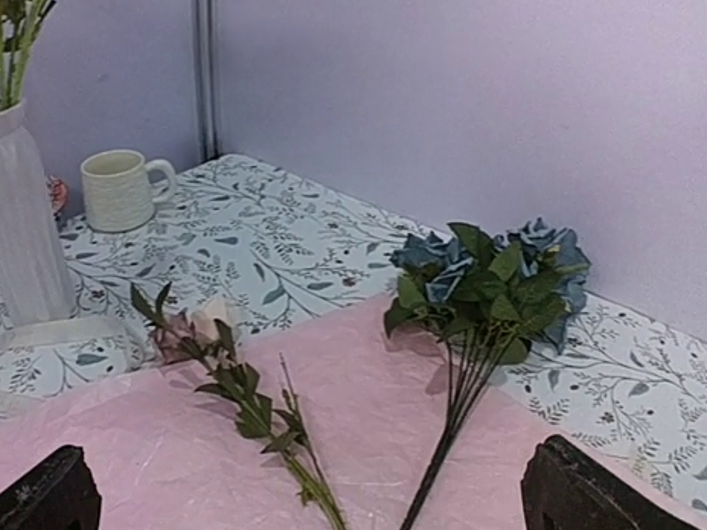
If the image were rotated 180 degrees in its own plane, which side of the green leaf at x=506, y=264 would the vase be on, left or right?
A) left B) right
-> B
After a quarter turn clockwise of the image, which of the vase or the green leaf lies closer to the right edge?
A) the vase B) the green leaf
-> A
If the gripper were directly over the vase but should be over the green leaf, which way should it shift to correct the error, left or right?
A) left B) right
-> B
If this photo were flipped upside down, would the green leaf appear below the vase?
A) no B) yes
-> A
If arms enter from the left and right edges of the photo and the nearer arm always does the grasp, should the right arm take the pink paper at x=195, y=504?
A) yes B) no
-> B
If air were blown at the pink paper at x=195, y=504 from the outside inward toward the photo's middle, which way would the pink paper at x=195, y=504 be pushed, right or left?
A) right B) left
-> A
